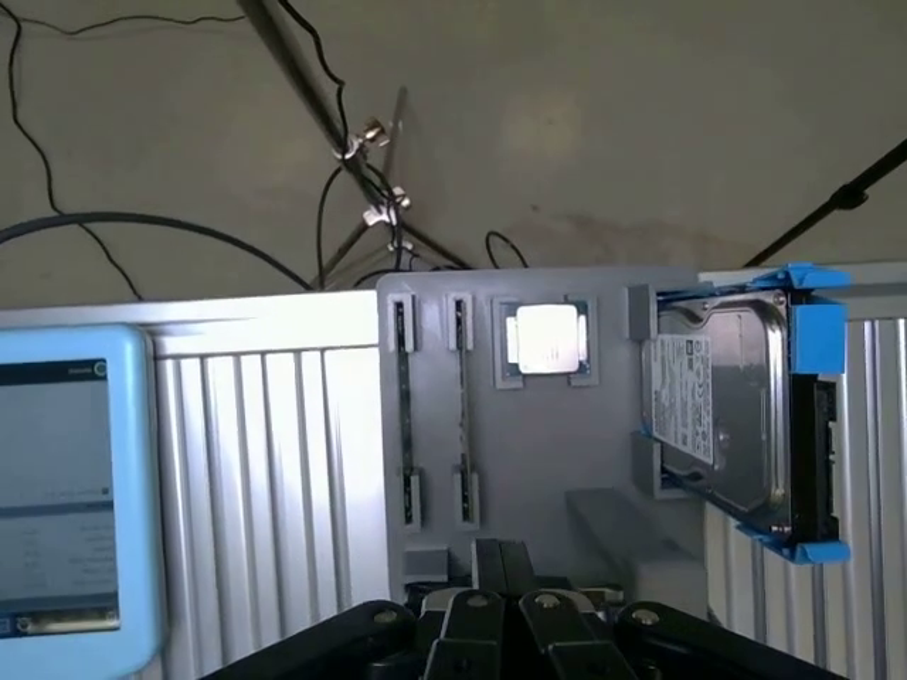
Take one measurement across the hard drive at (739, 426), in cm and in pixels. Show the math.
Physical size ~ 9.9 cm
Edges: (737, 294), (742, 522)
Size in pixels = sqrt((742 - 737)**2 + (522 - 294)**2) = 228 px
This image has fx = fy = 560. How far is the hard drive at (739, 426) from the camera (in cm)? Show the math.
Distance = focal length * physical size / size in pixels = 560 * 9.9 / 228 = 24.3 cm
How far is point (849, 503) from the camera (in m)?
0.373
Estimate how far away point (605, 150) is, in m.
1.220
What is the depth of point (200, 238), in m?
1.206
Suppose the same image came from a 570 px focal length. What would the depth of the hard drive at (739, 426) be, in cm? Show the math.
Distance = focal length * physical size / size in pixels = 570 * 9.9 / 228 = 24.8 cm
